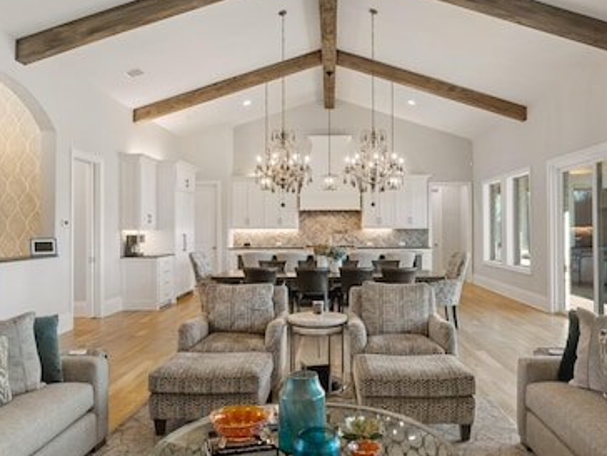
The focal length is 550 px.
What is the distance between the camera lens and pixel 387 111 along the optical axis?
10916 mm

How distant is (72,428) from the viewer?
2.80 meters

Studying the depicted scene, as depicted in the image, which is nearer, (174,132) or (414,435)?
(414,435)

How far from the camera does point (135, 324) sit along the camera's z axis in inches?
275

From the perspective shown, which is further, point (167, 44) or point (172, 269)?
point (172, 269)

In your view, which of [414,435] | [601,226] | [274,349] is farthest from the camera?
[601,226]

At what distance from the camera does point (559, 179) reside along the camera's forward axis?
293 inches

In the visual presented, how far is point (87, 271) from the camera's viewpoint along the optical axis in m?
7.58

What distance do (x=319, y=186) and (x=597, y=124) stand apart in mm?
5625

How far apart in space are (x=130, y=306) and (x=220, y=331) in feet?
15.0

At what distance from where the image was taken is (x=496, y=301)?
864 cm

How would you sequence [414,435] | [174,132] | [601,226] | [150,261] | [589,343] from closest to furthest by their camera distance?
[414,435]
[589,343]
[601,226]
[150,261]
[174,132]

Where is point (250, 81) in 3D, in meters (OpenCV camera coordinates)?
(-0.83, -2.35, 8.79)

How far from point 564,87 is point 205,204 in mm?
6849

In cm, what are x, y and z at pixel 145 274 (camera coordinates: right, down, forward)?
(-232, 69, 819)

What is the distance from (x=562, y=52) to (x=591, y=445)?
527 cm

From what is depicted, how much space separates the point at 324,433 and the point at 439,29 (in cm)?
579

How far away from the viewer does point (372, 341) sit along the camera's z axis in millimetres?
3726

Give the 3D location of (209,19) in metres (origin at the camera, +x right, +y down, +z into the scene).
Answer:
(-1.08, -2.41, 6.35)

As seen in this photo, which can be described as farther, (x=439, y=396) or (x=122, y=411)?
(x=122, y=411)

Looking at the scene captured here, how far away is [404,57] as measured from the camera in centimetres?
789

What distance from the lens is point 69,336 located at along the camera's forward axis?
6367 millimetres

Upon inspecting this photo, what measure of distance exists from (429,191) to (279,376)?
25.7ft
